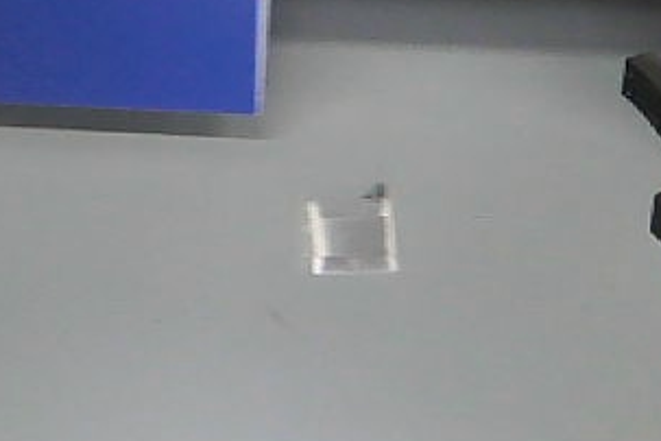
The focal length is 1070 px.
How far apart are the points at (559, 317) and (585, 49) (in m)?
0.485
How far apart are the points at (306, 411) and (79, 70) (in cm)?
53.4
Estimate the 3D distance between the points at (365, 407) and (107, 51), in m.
0.562
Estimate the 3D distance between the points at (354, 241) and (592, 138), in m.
0.404
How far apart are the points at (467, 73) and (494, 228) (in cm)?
28.4
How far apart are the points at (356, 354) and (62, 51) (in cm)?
55.4
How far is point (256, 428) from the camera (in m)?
1.328
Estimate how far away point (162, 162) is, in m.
1.574
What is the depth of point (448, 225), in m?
1.500
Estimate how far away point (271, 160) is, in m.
1.562
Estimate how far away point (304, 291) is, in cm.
144.4
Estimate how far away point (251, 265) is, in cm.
146.9
